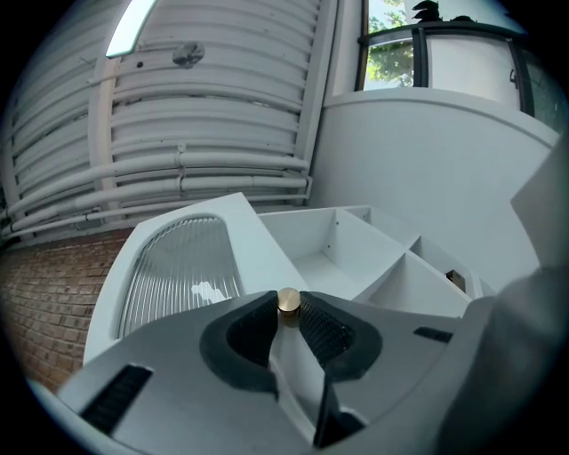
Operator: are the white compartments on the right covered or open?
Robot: open
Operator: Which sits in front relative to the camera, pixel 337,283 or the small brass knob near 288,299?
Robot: the small brass knob near 288,299
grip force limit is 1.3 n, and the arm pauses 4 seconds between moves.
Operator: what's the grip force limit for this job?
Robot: 1.3 n
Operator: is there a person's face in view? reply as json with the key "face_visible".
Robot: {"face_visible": false}
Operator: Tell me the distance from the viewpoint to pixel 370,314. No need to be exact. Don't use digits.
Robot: six centimetres
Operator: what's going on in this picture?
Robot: a gripper with black ridged fingers is at a small round brass-coloured piece, with a white cabinet with open compartments behind it and a brick wall and white pipes in the background.
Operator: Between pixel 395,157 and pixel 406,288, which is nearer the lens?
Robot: pixel 406,288
